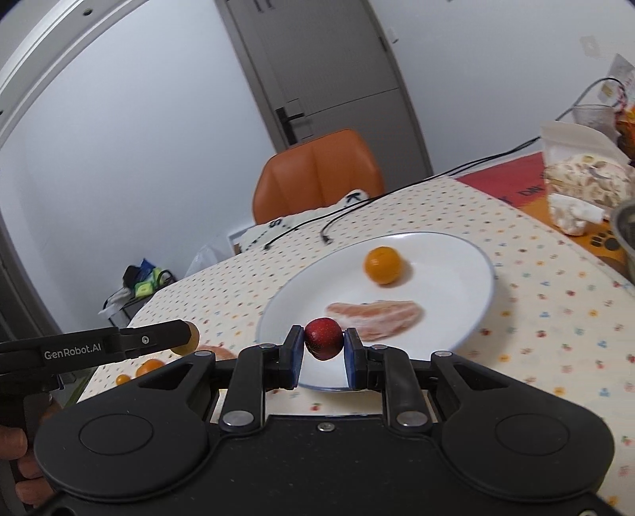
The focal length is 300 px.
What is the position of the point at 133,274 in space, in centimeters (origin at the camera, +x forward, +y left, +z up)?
(170.4, 131.3, -7.8)

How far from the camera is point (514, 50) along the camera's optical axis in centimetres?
59.9

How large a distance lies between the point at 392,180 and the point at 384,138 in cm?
26.8

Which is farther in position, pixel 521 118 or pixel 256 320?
pixel 521 118

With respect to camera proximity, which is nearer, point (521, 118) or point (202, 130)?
point (521, 118)

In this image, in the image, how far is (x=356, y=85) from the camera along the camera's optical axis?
1520 mm

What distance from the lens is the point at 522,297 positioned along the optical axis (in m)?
0.21

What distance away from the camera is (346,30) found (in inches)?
53.95

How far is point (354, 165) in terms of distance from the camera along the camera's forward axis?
34.89 inches

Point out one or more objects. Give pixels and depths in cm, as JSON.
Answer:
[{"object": "small orange citrus", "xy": [383, 264], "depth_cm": 28.8}]

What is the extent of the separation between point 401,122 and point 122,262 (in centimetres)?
213.3

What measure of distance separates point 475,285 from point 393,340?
0.258ft

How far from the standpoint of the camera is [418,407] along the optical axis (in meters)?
0.06

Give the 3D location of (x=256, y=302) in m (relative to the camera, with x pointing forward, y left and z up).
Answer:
(0.390, 0.095, -0.052)

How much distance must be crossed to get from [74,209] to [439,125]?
2.52m

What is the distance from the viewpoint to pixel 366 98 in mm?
1555

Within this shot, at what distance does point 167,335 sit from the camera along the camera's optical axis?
142 mm
